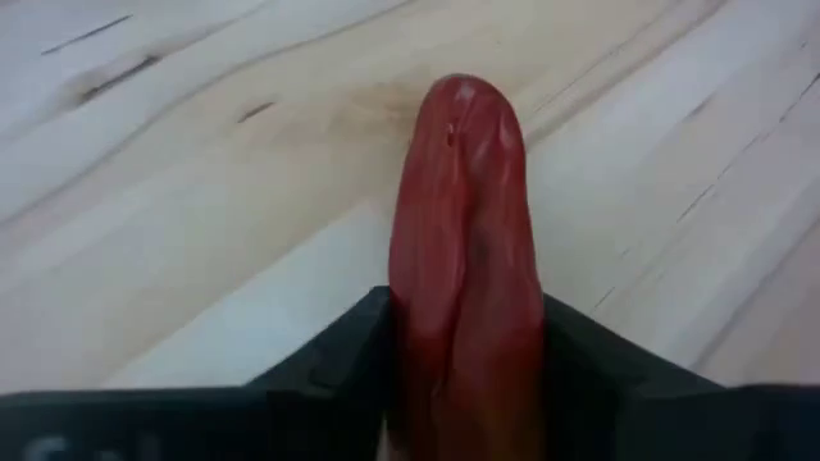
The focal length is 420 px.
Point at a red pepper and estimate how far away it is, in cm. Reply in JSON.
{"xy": [465, 288], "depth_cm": 8.4}
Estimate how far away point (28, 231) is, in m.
0.112
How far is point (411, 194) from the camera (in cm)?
9.7
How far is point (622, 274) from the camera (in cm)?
12.4
